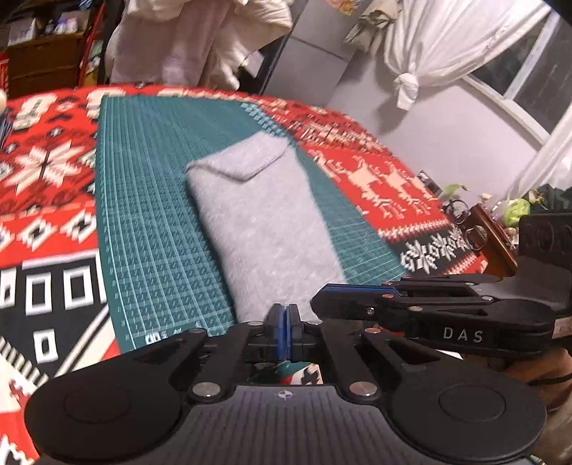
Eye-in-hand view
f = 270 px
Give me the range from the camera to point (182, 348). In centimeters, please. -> 8.2 cm from the camera.
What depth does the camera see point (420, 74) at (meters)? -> It's 1.019 m away.
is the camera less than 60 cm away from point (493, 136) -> No.
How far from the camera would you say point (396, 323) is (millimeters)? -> 128 mm.
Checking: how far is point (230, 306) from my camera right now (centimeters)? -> Estimated at 18.0 cm.
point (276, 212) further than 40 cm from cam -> No.
